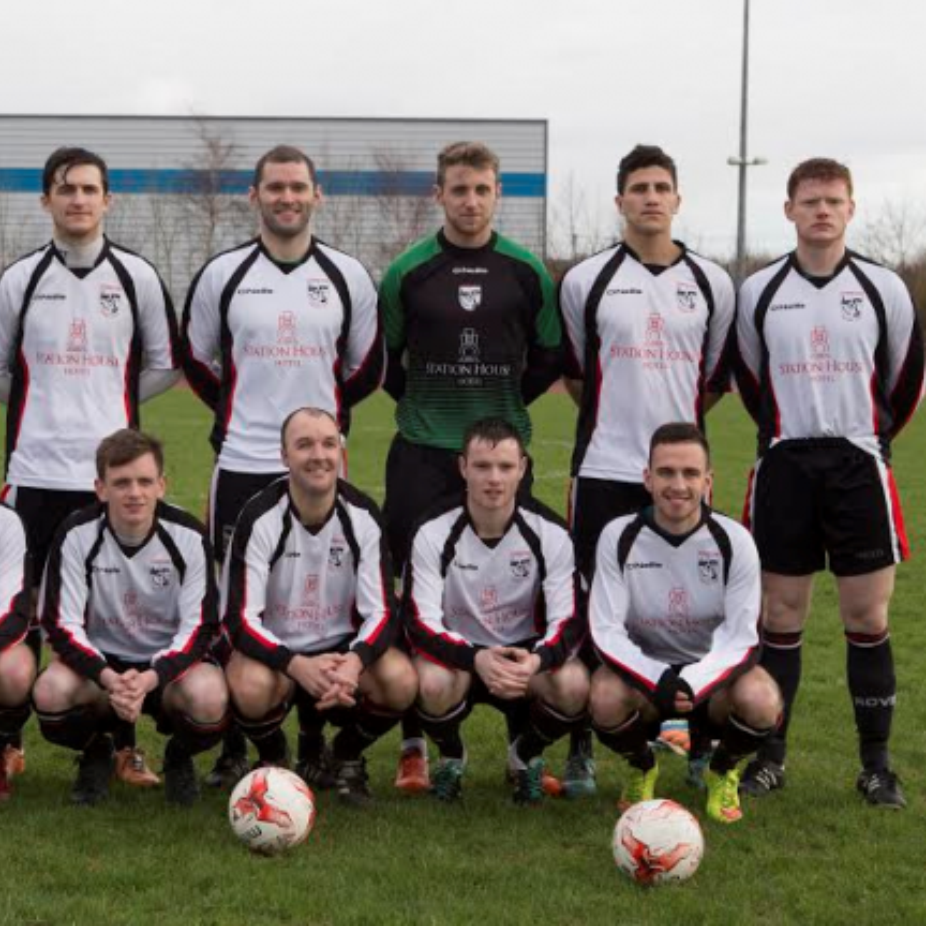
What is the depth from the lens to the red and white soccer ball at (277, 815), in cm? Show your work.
Edges: (270, 765), (270, 854)
Actual size across the view ~ 24.0 cm
Apparent size = 854 - 765 = 89 px
Focal length ~ 1440 px
Distance = focal length * actual size / apparent size = 1440 * 24.0 / 89 = 388.3 cm
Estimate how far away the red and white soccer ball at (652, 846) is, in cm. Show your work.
Edges: (611, 841), (704, 841)
Actual size across the view ~ 23.9 cm
Apparent size = 704 - 611 = 93 px
Distance = focal length * actual size / apparent size = 1440 * 23.9 / 93 = 370.1 cm
